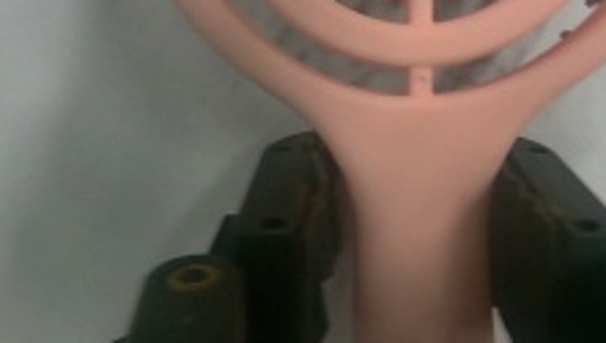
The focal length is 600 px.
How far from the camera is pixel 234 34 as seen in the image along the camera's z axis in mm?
72

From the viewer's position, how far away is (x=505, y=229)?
0.250 feet

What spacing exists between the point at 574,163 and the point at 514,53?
28 mm

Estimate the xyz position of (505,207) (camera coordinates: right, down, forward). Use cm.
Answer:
(2.7, 0.5, 7.6)

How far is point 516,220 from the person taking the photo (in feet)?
0.240

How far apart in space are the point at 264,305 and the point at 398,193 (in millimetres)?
22

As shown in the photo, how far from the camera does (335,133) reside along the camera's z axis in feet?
0.248

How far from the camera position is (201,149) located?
11.2 cm

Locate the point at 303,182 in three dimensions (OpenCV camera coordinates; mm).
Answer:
(0, 1, 80)

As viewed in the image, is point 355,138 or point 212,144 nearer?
point 355,138

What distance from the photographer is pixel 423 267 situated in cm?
7.8

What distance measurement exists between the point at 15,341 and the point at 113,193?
1.46 inches

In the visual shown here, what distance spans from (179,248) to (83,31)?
43 millimetres

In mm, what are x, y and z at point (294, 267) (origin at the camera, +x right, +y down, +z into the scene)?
(-1, 11, 70)

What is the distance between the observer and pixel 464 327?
79mm

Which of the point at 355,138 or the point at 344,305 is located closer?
the point at 355,138

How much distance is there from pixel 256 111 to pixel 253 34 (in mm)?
38

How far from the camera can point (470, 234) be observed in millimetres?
78

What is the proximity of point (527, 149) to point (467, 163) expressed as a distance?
0.049ft

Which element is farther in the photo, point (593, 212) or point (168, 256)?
point (168, 256)

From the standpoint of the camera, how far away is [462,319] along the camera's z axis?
0.079 metres
